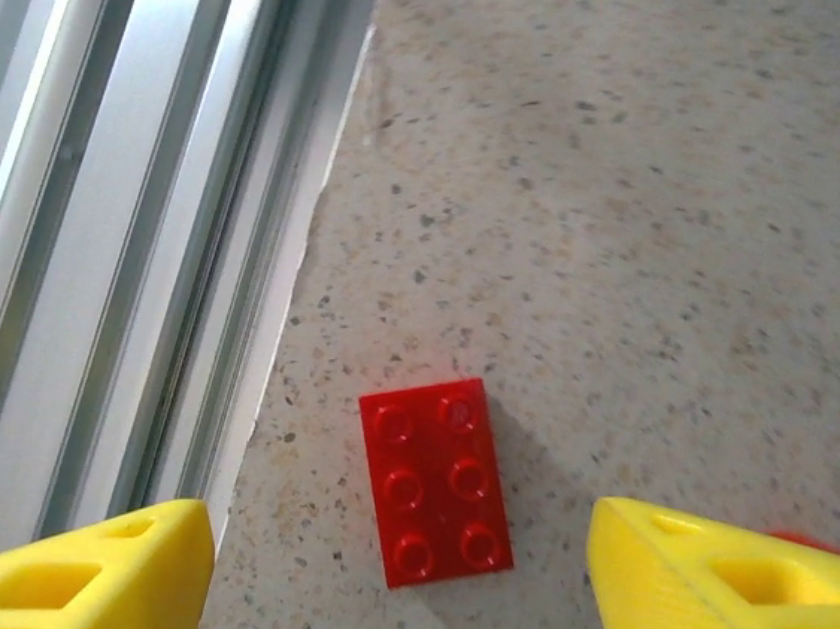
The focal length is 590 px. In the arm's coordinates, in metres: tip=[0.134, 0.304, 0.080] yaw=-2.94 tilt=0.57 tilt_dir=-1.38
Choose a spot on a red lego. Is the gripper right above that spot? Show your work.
Red lego: pixel (428, 443)
Where the gripper would land: (396, 477)
Error right in the picture ≈ 0.008 m
Error up in the picture ≈ 0.008 m
Picture right, in the arm's axes = (cos(yaw), sin(yaw)) = (cos(-2.94), sin(-2.94)) = (-0.980, -0.200)
Picture up, in the arm's axes = (-sin(yaw), cos(yaw)) = (0.200, -0.980)
Move = error right × picture right + error up × picture up = 0.008 × (-0.980, -0.200) + 0.008 × (0.200, -0.980) = (-0.006, -0.009) m
Target = tip + move = (0.134, 0.304) + (-0.006, -0.009) = (0.128, 0.295) m
Distance to move = √((-0.006)² + (-0.009)²) = 0.011 m
Lined up (within 0.02 m)? 0.011 < 0.02, so yes
